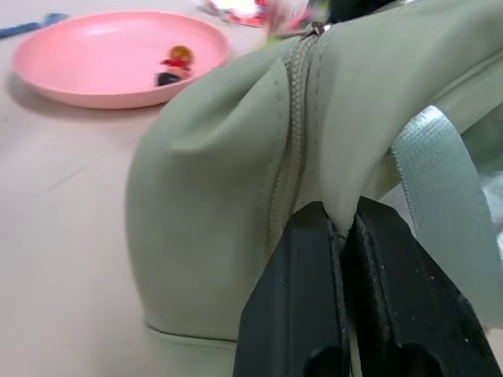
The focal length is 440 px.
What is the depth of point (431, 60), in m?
0.094
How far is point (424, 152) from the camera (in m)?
0.103
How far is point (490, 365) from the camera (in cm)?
5.9
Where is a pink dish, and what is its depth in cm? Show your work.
Location: (55, 58)
Edge pixels: (13, 66), (228, 53)
Apparent size = sqrt((228 - 13)^2 + (66 - 53)^2) = 215 px
True size ≈ 19.5 cm
Depth = focal length * true size / apparent size = 440 * 19.5 / 215 = 39.9 cm
